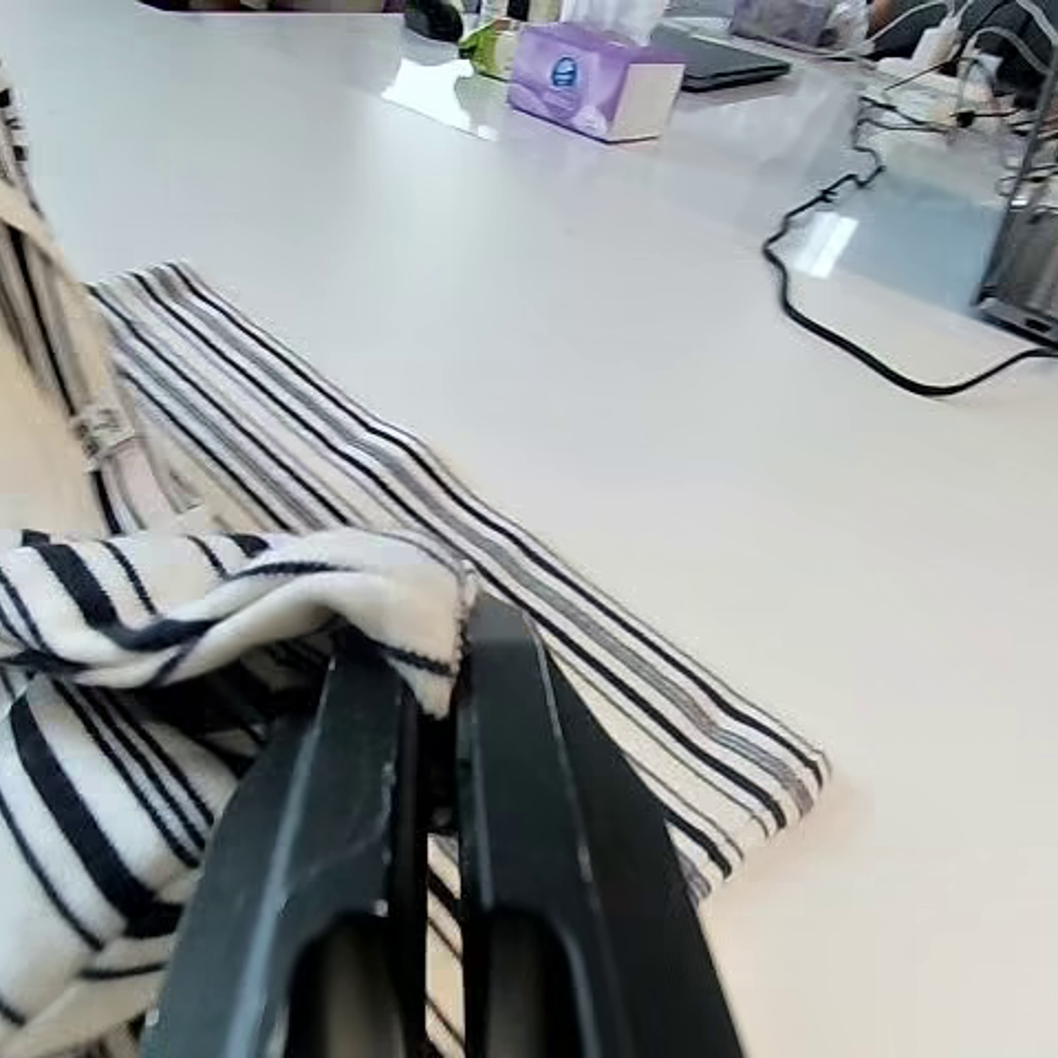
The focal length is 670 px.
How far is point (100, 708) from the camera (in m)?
0.09
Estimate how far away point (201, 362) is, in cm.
28.2
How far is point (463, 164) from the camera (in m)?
0.51
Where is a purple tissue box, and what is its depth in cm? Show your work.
Position in the image: (598, 78)
Edge pixels: (514, 60), (670, 107)
Size in pixels = √((670 − 514)² + (107 − 60)²) = 163 px
Physical size ≈ 15.1 cm
Depth = focal length × physical size ÷ size in pixels = 670 × 15.1 ÷ 163 = 62.1 cm
